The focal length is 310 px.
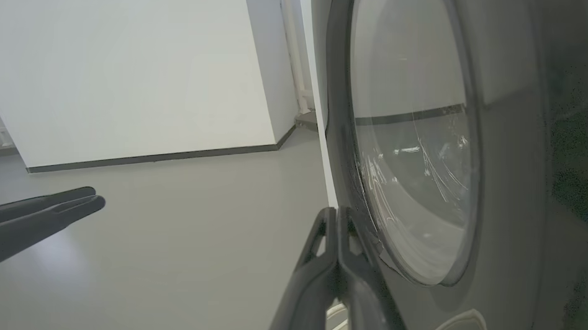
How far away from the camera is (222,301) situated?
72.6cm

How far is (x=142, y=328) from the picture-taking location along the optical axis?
2.266 ft

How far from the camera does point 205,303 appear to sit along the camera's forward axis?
0.729m

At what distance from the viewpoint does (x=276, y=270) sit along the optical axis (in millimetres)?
785

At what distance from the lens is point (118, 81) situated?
5.343 ft

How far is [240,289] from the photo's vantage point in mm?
749

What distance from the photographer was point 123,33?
5.003ft

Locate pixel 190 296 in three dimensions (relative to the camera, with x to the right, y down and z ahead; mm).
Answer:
(-245, 317, 757)

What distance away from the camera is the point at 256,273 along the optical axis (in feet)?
2.597

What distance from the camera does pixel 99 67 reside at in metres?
1.614
